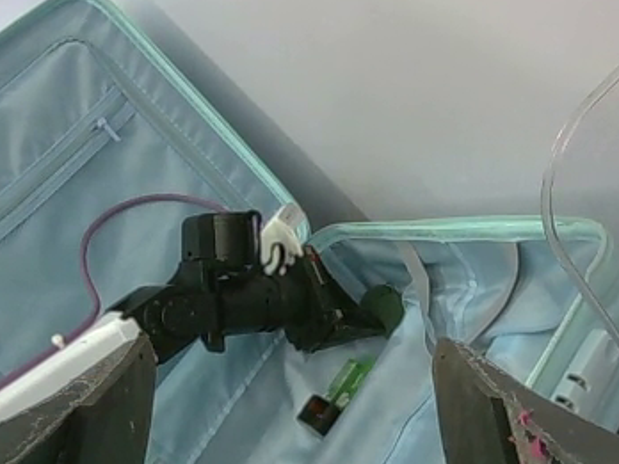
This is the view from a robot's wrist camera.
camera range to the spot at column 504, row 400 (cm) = 10.4
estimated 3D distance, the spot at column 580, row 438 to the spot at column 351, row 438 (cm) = 59.9
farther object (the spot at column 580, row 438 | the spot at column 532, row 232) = spot at column 532, row 232
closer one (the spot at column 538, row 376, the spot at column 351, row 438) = spot at column 538, row 376
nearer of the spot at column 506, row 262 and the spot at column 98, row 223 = spot at column 506, row 262
